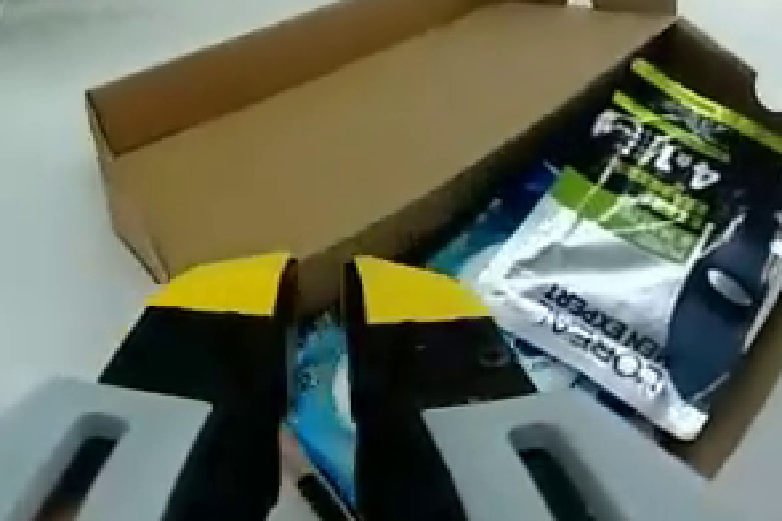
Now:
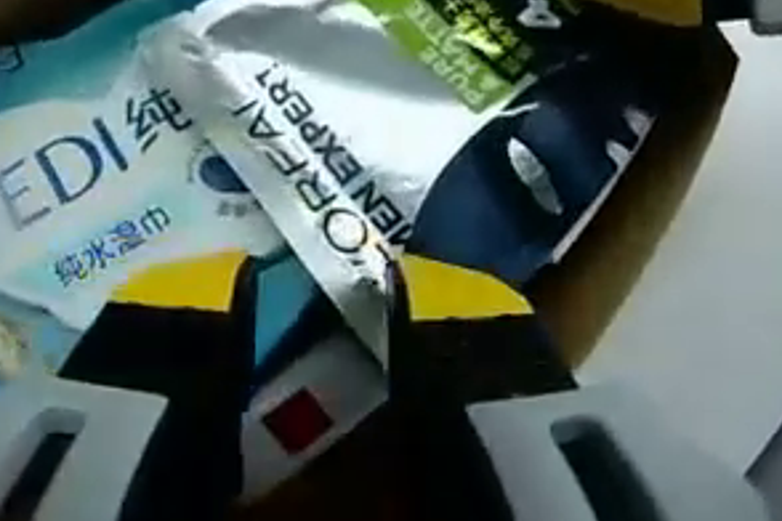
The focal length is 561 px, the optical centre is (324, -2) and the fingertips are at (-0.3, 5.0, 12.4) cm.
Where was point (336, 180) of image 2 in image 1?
[613, 339]
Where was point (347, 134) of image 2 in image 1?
[611, 309]
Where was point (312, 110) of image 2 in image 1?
[586, 303]
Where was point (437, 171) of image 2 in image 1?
[671, 309]
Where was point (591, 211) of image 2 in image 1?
[773, 295]
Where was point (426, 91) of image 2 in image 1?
[649, 263]
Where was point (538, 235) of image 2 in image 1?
[740, 322]
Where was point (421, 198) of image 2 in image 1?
[666, 329]
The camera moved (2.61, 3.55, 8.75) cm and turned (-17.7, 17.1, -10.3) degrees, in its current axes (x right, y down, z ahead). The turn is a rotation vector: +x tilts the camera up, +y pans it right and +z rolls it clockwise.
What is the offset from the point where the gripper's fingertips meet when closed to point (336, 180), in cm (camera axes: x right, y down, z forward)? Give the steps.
Same point in image 1: (613, 339)
Lens distortion: too large to triangulate
Depth ≈ 13.6 cm
Right of the camera ≈ 0.3 cm
Down from the camera ≈ 4.6 cm
From the fingertips = (right, down, depth) − fingertips = (0.3, 4.6, 13.6) − (-0.3, 5.0, 12.4) = (0.6, -0.4, 1.2) cm
Between the fingers? maybe
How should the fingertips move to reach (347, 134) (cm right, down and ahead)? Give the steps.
Same point in image 1: (611, 309)
Lens distortion: too large to triangulate
Depth ≈ 14.3 cm
Right of the camera = (x − centre x) × depth ÷ focal length = (347 − 324) × 14.3 ÷ 561 = 0.6 cm
Down from the camera = (y − centre y) × depth ÷ focal length = (134 − (-2)) × 14.3 ÷ 561 = 3.5 cm
From the fingertips = (right, down, depth) − fingertips = (0.6, 3.5, 14.3) − (-0.3, 5.0, 12.4) = (0.9, -1.5, 1.9) cm
Between the fingers? no
